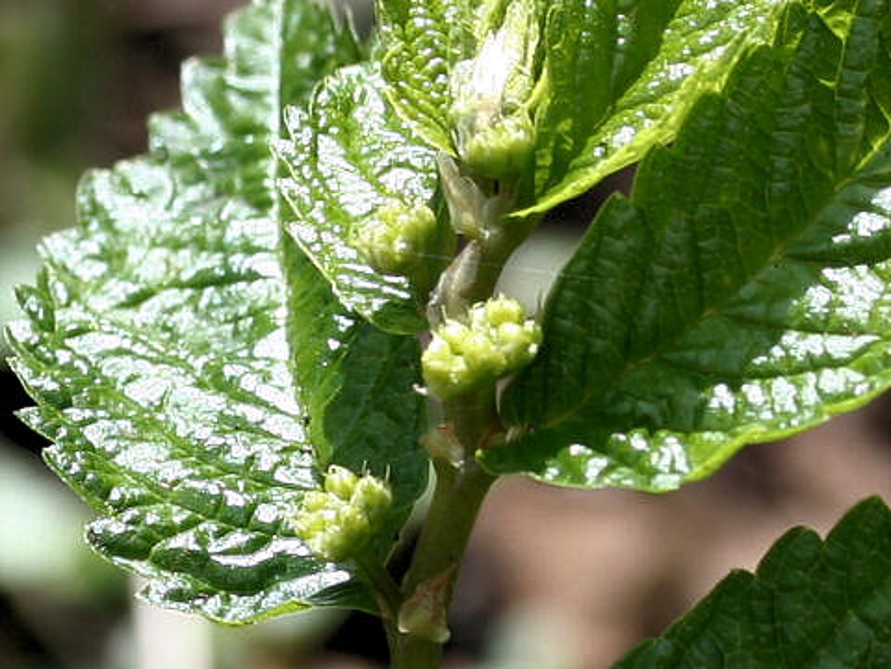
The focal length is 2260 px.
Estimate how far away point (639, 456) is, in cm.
15.8
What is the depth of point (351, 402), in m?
0.180
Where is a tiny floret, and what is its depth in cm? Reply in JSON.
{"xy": [479, 348], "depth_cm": 15.7}
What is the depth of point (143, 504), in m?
0.175
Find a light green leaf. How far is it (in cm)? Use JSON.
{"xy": [353, 192], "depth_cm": 17.3}
